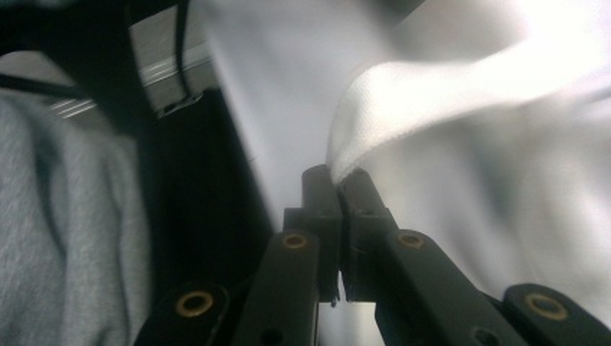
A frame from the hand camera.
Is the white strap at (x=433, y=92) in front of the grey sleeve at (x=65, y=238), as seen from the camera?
Yep
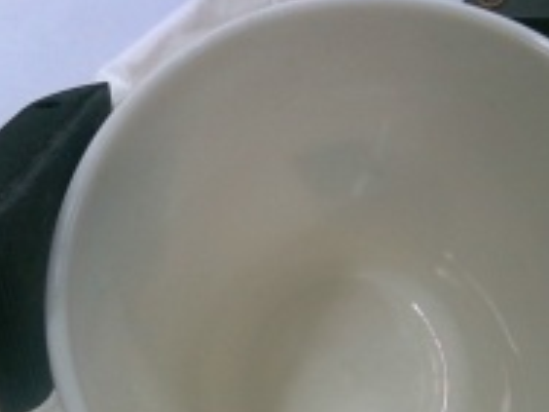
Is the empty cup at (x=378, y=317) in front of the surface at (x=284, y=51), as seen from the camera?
Nope
